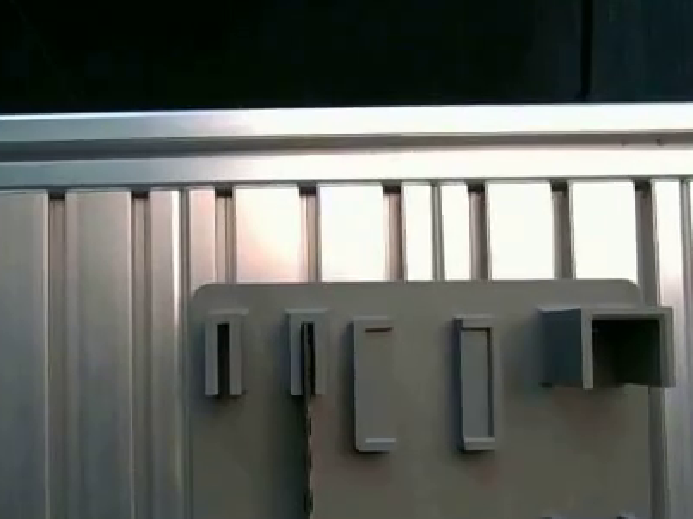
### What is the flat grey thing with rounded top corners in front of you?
A panel with holders

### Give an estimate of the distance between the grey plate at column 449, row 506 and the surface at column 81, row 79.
About 1034 millimeters.

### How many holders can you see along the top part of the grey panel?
Five holders

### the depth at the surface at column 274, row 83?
1144 millimeters from the camera.

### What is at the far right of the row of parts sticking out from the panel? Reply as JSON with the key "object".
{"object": "grey box-shaped holder"}

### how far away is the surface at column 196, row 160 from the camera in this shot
The surface at column 196, row 160 sits about 320 millimeters away.

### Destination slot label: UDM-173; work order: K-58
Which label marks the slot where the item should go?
UDM-173

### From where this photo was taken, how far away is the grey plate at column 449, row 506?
Depth: 308 millimeters.

